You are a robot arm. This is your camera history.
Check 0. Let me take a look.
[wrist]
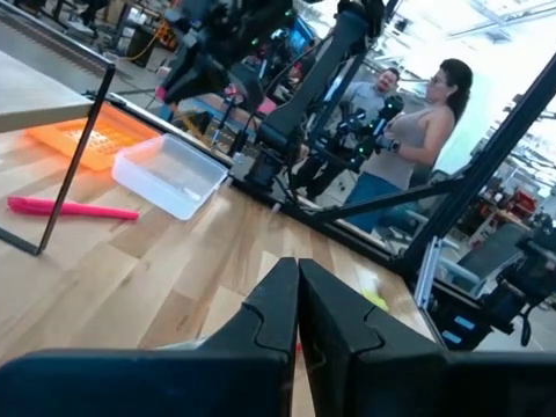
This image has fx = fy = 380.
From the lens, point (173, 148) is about 27.6 inches away.
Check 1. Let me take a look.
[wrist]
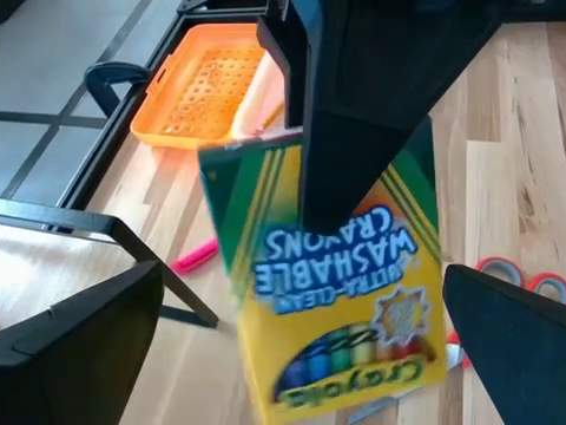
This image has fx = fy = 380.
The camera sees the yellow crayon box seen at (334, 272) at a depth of 4.8 inches.
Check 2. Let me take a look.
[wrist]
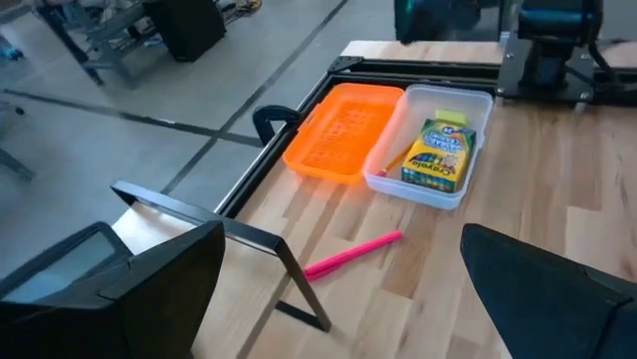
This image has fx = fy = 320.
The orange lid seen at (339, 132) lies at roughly 22.1 inches from the camera.
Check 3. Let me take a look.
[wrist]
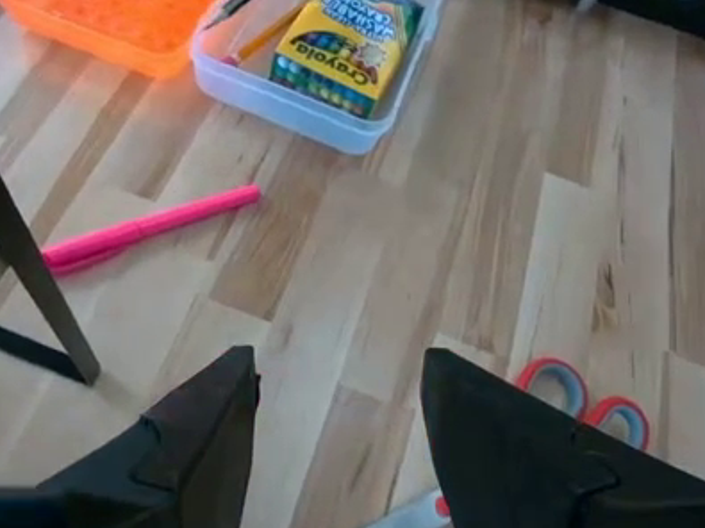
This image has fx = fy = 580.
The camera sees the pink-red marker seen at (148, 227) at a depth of 12.7 inches.
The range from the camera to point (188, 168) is 13.8 inches.
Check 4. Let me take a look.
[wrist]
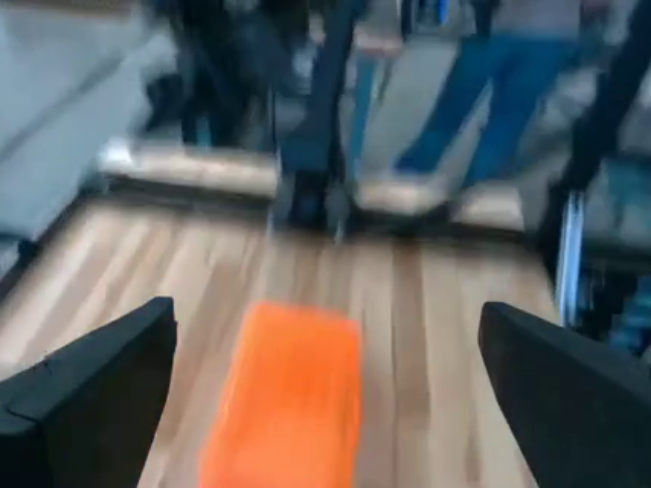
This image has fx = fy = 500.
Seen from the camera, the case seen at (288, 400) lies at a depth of 18.8 inches.
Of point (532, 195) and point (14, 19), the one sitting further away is point (14, 19).
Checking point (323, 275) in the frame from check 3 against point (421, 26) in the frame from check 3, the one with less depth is point (323, 275) in the frame from check 3.
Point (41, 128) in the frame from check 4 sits 106.0 inches from the camera.
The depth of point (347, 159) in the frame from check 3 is 15.0 inches.
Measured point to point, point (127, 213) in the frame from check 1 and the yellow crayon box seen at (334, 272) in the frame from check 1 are 14.5 inches apart.
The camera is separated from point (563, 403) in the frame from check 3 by 13.0 inches.
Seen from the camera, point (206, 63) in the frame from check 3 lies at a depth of 13.8 inches.
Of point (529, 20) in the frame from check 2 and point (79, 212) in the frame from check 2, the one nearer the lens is point (529, 20) in the frame from check 2.
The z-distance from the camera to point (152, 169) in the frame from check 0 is 23.8 inches.
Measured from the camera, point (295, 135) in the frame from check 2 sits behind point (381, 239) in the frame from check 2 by 7.1 inches.
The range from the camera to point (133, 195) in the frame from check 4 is 31.9 inches.
